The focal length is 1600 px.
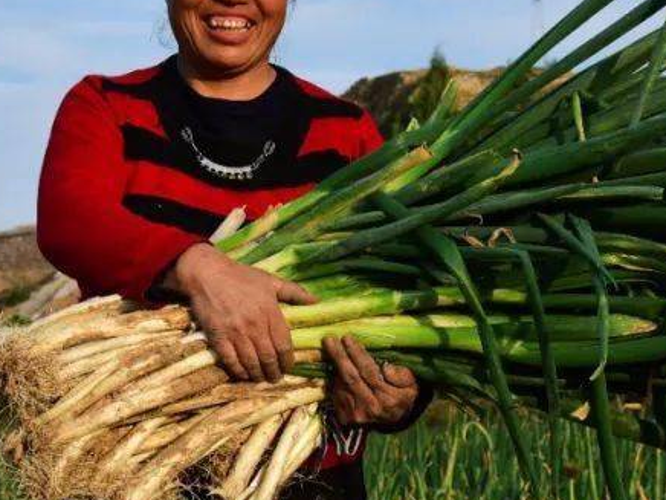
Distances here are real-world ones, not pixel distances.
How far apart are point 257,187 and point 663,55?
2.04 feet

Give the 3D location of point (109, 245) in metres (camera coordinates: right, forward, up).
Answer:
(-0.28, 2.00, 0.01)

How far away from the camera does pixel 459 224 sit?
2.00 meters

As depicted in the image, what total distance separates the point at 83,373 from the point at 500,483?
99.8 inches

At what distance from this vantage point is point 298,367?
1943 millimetres

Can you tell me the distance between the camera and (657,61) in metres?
1.86

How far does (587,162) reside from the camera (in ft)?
6.36

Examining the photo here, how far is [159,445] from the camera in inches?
76.9

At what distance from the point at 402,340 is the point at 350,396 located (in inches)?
3.8

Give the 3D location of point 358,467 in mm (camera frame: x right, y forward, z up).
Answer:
(35, 2252, -302)

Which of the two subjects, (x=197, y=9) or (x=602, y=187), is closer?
(x=602, y=187)

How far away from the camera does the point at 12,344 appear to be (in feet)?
6.40

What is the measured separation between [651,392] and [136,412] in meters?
0.64

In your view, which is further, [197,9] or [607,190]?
[197,9]

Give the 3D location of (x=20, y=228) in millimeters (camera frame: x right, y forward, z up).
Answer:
(-7021, 35702, 477)

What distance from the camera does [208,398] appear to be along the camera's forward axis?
6.37 ft

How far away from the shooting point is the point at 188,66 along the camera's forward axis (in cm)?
230

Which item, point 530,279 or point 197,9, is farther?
point 197,9

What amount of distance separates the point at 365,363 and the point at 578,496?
2.19 meters

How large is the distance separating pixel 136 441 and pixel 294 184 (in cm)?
49

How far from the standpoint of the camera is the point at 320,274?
1979 millimetres
